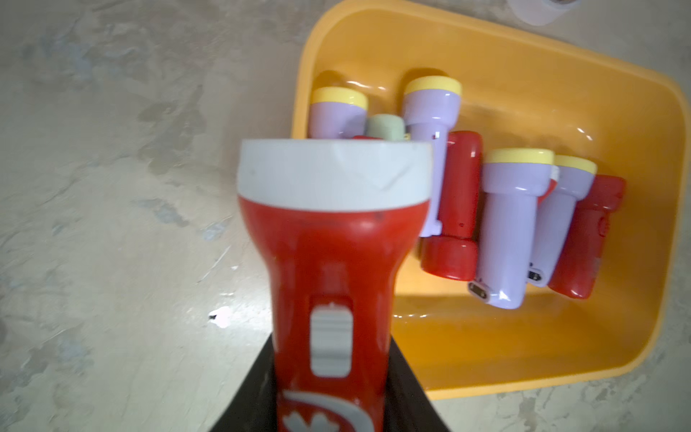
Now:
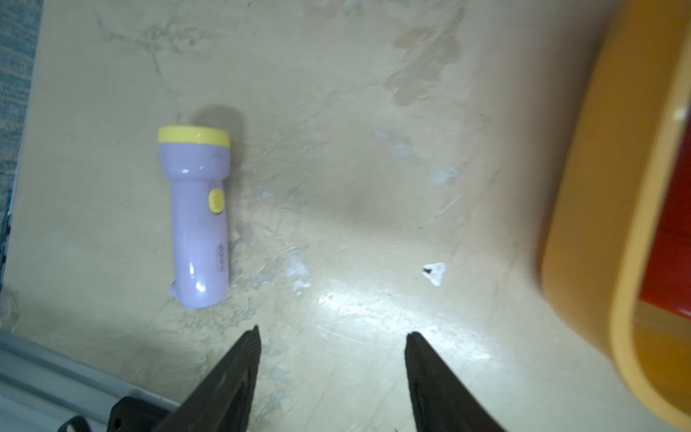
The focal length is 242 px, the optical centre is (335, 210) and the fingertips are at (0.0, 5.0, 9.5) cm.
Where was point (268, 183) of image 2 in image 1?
[15, 270]
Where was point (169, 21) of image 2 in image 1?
out of view
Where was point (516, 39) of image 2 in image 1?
[253, 111]
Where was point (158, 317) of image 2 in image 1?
out of view
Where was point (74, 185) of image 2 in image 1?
out of view
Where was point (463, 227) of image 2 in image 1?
[237, 272]
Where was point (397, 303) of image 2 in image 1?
[189, 352]
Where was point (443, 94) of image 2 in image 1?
[197, 161]
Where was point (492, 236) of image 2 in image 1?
[263, 274]
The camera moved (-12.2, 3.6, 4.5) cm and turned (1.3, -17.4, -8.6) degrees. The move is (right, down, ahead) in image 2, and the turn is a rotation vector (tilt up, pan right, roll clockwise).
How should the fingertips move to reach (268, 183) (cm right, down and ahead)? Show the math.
Match in image 1: (15, 270)
Lens distortion: small
Without the rotation = (15, 270) rotated by (-1.3, 17.4, 8.6) degrees = (158, 228)
Parallax in x = 158 - 268 = -110 px
Pixels from centre = 158 - 335 = -177 px
Depth = (focal length × move right - pixels from centre × move ahead) / parallax = (242 × (-12.2) - (-177) × 4.5) / (-110) = (-2952.4 - (-796.5)) / (-110) = -2155.9 / (-110) = 19.6 cm
Right of the camera ≈ -5.5 cm
Down from the camera ≈ -2.0 cm
Offset = (right, down, depth) - fingertips = (-5.5, -2.0, 19.6) - (0.0, 5.0, 9.5) = (-5.5, -7.0, 10.1) cm
Is that point where the fingertips would close? no
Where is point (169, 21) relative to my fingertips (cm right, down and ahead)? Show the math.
Match in image 1: out of view, so can't triangulate
Depth ≈ 19.7 cm
Right of the camera ≈ -13.5 cm
Down from the camera ≈ -14.4 cm
Offset = (right, down, depth) - fingertips = (-13.5, -14.4, 19.7) - (0.0, 5.0, 9.5) = (-13.5, -19.4, 10.2) cm
Is that point where the fingertips would close? no
